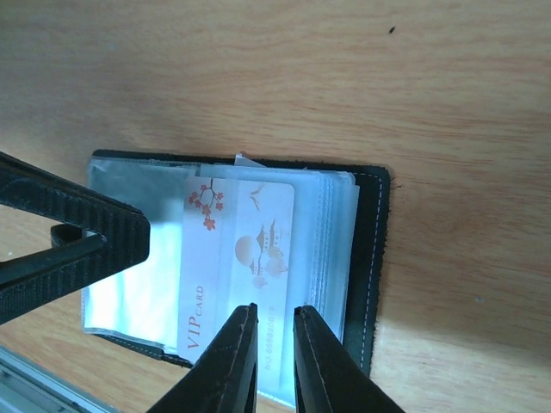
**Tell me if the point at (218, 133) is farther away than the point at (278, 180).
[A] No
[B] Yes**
[B] Yes

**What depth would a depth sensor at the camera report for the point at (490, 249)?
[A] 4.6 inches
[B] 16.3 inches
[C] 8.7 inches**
[A] 4.6 inches

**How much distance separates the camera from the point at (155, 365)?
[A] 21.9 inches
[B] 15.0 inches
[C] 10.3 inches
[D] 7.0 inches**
[D] 7.0 inches

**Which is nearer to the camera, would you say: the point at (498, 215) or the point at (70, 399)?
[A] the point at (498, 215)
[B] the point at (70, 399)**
[A] the point at (498, 215)

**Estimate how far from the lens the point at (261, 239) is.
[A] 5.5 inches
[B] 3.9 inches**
[A] 5.5 inches

